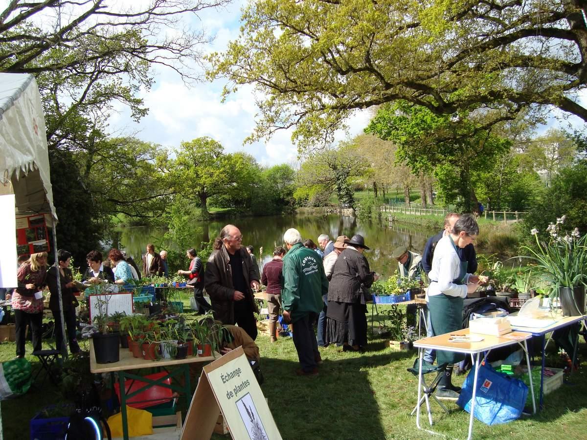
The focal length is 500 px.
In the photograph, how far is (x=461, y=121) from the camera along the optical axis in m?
16.0

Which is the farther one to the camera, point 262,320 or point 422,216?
point 422,216

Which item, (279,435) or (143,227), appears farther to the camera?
(143,227)

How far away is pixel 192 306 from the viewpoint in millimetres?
11727

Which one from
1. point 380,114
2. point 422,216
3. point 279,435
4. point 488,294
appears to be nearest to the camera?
point 279,435

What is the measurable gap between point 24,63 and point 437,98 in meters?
11.3

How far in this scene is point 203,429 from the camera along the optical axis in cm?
341

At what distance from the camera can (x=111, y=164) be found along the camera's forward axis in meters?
22.8

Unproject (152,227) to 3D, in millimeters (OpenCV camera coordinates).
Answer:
(-7030, 355, 24922)

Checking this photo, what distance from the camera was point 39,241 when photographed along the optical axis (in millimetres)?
6039

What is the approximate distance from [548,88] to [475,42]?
2.09 m

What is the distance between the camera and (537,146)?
5369 cm

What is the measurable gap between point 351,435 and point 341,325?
9.28 feet

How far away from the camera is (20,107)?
3793 millimetres

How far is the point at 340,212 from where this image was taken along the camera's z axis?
53.5 m

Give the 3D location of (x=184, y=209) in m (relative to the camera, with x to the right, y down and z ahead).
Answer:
(-6.05, -0.56, 27.72)

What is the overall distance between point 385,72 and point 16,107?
10.3 meters

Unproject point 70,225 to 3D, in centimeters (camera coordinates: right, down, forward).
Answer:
(-804, 20, 1798)

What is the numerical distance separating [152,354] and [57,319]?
141 inches

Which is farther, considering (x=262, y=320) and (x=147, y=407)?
(x=262, y=320)

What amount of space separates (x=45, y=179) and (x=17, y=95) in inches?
54.1

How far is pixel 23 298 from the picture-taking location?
21.1 feet

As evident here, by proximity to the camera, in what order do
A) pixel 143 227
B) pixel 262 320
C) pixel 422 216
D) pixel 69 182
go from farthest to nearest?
pixel 143 227 → pixel 422 216 → pixel 69 182 → pixel 262 320
